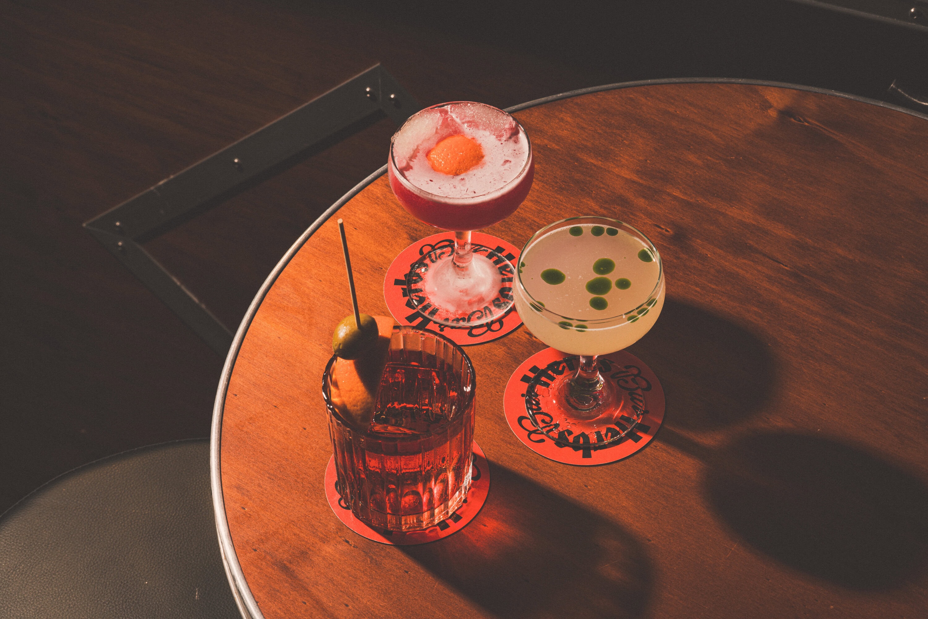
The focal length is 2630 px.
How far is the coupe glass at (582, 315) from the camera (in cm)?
150.1
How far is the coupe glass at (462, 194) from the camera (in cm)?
156.6
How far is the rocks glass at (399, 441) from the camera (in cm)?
147.6
